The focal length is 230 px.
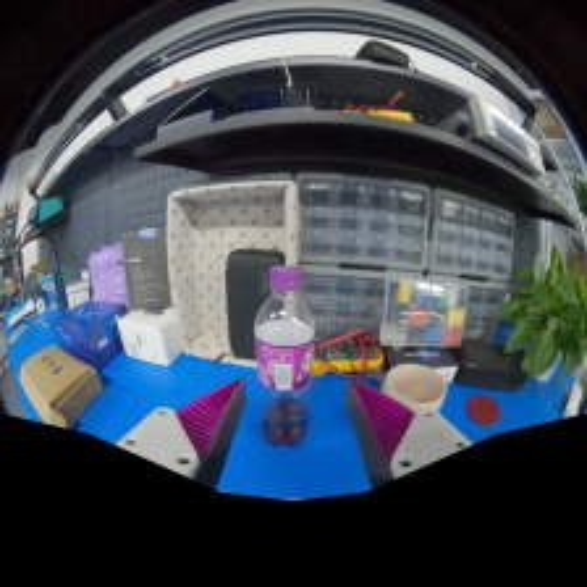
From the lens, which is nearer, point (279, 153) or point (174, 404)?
point (174, 404)

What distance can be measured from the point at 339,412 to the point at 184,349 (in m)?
0.356

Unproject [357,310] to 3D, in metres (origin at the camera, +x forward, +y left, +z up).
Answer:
(0.477, -0.136, -0.038)

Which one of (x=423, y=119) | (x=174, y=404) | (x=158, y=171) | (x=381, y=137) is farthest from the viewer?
(x=158, y=171)

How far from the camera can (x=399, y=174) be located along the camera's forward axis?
508 millimetres

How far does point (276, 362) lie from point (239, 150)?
45.1cm

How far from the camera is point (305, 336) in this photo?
8.27 inches

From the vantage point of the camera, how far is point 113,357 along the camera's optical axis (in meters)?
0.412

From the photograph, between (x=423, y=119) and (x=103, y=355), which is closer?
(x=103, y=355)

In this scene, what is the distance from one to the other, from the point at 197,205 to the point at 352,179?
0.325m

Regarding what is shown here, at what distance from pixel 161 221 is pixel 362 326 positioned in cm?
70.7

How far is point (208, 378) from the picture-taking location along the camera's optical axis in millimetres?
402

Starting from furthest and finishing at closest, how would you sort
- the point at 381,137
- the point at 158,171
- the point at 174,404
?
the point at 158,171 > the point at 174,404 > the point at 381,137

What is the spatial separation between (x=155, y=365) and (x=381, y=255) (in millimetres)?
533

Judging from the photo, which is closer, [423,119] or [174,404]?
[174,404]

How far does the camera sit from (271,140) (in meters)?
0.358

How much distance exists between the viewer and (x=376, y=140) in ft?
1.017

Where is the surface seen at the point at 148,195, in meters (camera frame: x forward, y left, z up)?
(0.641, 0.523, 0.349)

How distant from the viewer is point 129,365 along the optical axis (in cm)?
40.0

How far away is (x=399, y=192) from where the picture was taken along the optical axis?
386mm

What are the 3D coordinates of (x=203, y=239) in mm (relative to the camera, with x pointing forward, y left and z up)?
(464, 198, 115)

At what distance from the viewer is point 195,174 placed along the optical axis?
0.596m

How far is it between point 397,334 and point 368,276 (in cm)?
13.0
